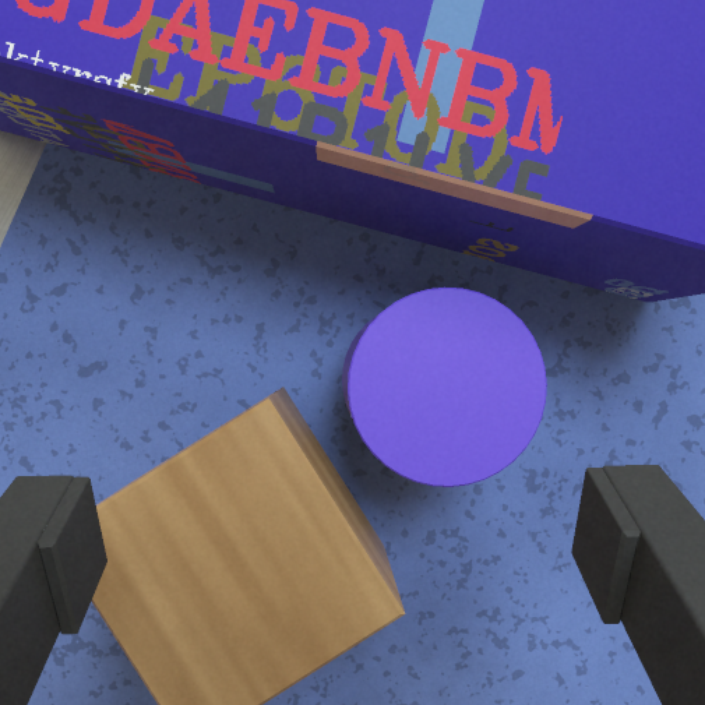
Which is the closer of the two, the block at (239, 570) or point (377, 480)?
block at (239, 570)

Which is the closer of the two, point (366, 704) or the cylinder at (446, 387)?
cylinder at (446, 387)

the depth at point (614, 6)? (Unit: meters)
0.127

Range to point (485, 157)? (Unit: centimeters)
12.6

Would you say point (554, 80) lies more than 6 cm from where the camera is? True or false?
True.

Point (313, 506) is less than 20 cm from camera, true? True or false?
True.

